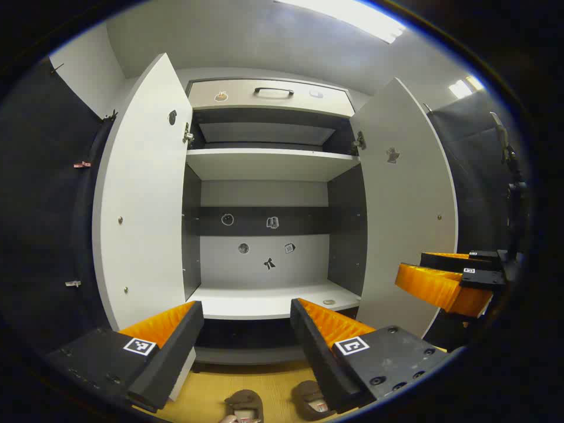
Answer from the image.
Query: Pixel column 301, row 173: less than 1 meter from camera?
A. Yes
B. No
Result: A
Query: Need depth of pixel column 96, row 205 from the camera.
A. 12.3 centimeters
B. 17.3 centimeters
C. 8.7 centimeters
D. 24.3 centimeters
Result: A
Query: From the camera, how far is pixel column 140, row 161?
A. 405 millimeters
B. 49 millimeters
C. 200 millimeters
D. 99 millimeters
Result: C
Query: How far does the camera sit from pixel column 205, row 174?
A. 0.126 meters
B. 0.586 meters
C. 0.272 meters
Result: B
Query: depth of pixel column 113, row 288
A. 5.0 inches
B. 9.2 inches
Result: A
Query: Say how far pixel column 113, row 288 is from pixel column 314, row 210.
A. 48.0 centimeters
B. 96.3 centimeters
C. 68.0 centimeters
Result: C
